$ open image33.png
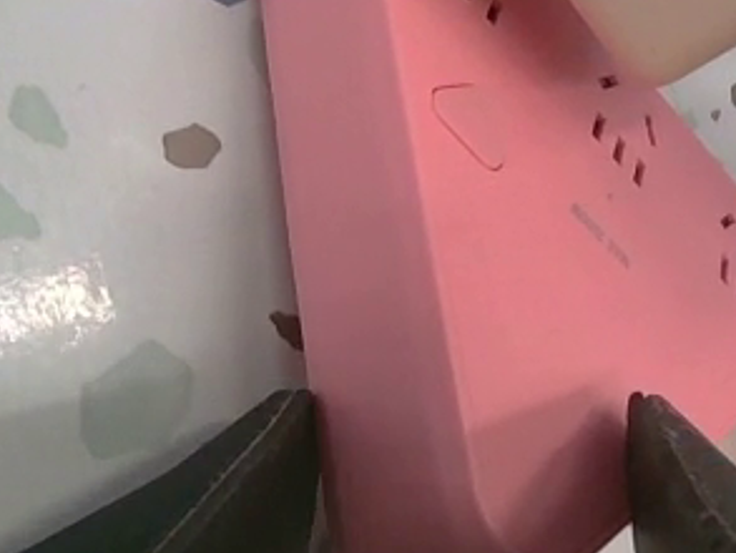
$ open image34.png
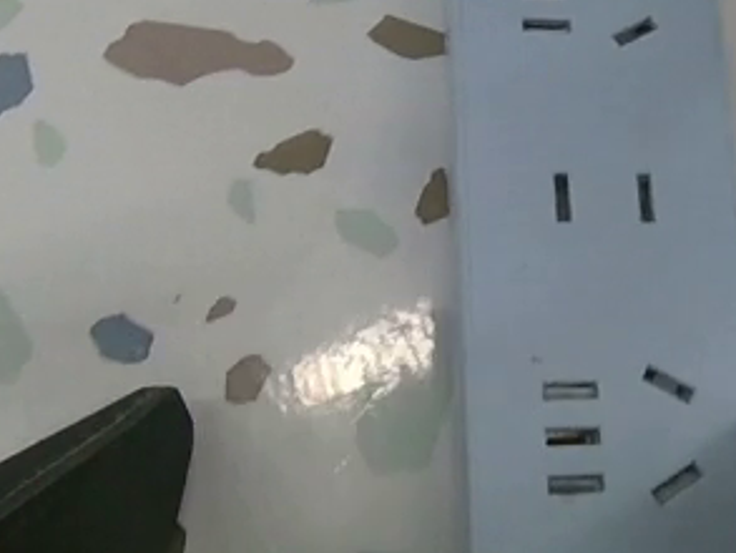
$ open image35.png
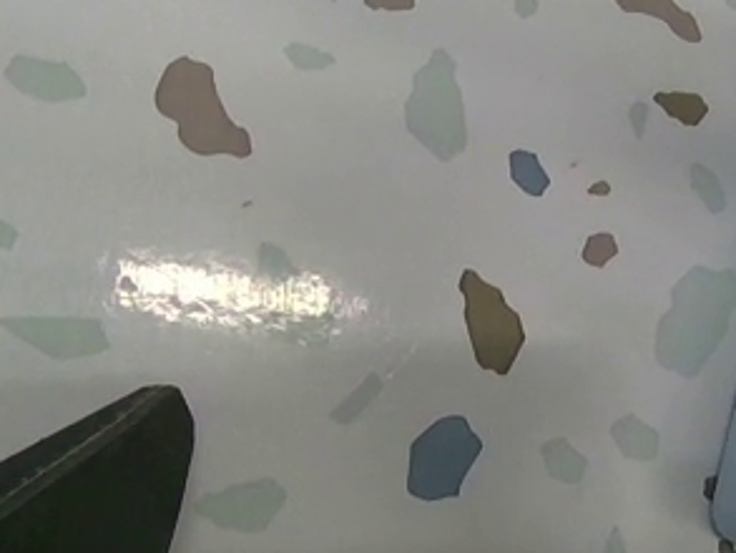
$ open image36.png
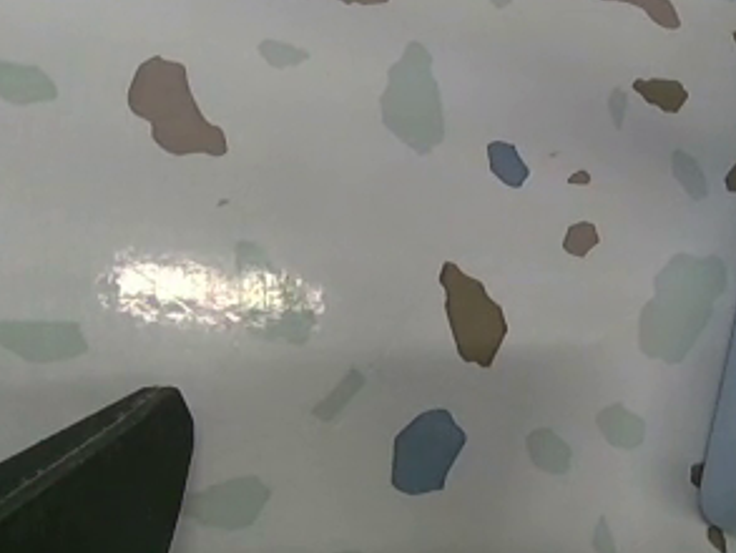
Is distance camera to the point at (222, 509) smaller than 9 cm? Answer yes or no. no
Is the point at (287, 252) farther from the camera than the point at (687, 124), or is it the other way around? point at (687, 124)
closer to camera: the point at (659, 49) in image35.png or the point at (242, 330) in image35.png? point at (242, 330) in image35.png
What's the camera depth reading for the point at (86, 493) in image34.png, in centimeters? 12.1
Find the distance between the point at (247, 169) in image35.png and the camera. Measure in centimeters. 17.1
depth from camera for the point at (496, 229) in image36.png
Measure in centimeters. 18.4
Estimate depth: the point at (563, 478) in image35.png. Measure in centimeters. 17.7
